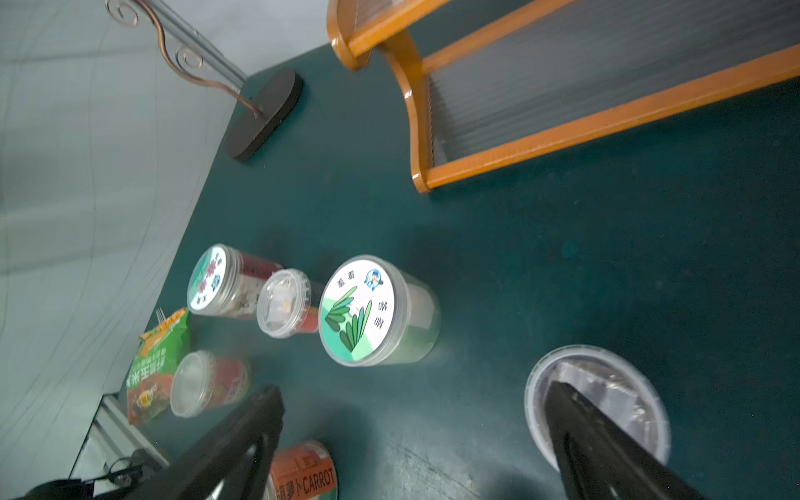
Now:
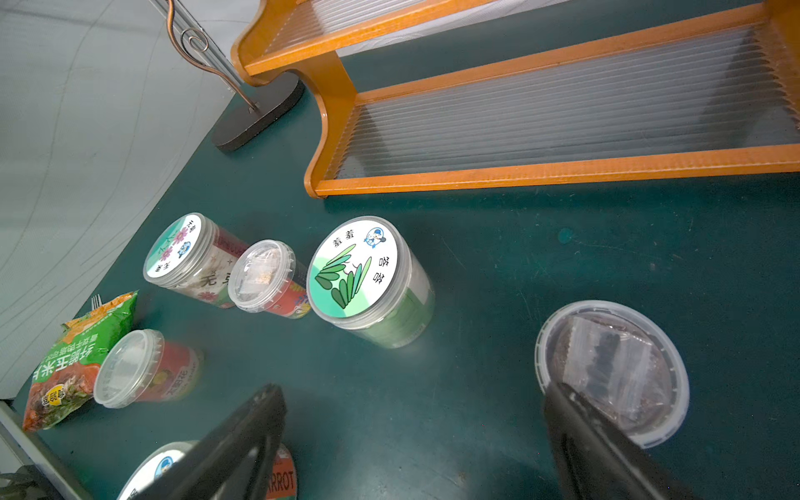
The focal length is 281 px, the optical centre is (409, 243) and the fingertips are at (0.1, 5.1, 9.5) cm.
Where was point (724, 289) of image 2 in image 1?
[736, 311]
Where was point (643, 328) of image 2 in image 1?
[630, 379]
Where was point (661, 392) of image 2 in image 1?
[644, 439]
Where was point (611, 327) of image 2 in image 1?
[599, 375]
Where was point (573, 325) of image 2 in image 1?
[561, 371]
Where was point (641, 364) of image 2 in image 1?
[626, 413]
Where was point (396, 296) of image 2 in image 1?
[397, 336]
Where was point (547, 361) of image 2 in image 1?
[535, 401]
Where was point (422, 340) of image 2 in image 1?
[431, 357]
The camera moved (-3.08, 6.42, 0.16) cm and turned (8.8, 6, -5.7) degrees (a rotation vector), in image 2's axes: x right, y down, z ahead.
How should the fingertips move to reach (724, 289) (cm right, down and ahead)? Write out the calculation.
Same point in image 1: (736, 311)
Lens distortion: small
Without the rotation = (736, 311) rotated by (-8.8, -6, 5.7) degrees = (680, 378)
Disparity in y = 378 − 289 = 89 px
Pixels from centre = 378 − 243 = 135 px
Depth = (focal length × move down − pixels from centre × move ahead) ÷ disparity = (281 × 6.42 − 135 × 0.16) ÷ 89 = (1804.02 − 21.6) ÷ 89 = 1782.42 ÷ 89 = 20.0 cm
Right of the camera ≈ 22.5 cm
Down from the camera ≈ 3.1 cm
Offset = (right, down, depth) − fingertips = (22.5, 3.1, 20.0) − (0.1, 5.1, 9.5) = (22.4, -2.0, 10.5) cm
Would closing now pinch that exact spot? no
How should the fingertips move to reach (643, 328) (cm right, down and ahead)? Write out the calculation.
Same point in image 1: (630, 379)
Lens distortion: small
Without the rotation = (630, 379) rotated by (-8.8, -6, 5.7) degrees = (587, 445)
Disparity in y = 445 − 328 = 117 px
Pixels from centre = 445 − 243 = 202 px
Depth = (focal length × move down − pixels from centre × move ahead) ÷ disparity = (281 × 6.42 − 202 × 0.16) ÷ 117 = (1804.02 − 32.32) ÷ 117 = 1771.7 ÷ 117 = 15.1 cm
Right of the camera ≈ 12.6 cm
Down from the camera ≈ 4.3 cm
Offset = (right, down, depth) − fingertips = (12.6, 4.3, 15.1) − (0.1, 5.1, 9.5) = (12.5, -0.8, 5.6) cm
Would closing now pinch that exact spot? no
